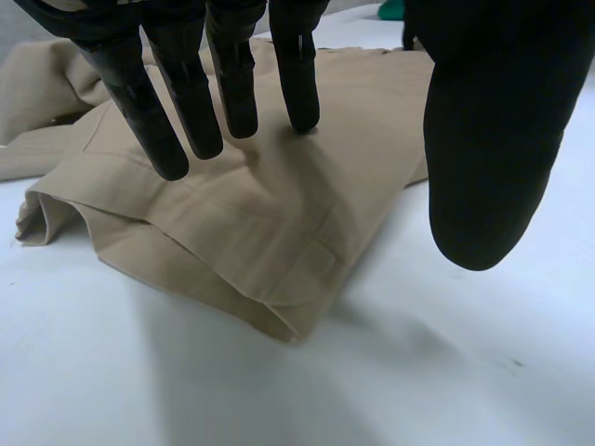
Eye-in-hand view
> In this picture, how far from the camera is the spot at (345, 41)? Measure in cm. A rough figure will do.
58cm.
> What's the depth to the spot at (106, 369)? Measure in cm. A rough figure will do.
About 16cm from the camera.
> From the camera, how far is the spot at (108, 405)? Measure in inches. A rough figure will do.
The depth is 6in.
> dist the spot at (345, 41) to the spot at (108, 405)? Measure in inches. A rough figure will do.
23in
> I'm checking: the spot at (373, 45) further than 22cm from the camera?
yes
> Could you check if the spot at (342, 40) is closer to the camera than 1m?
yes
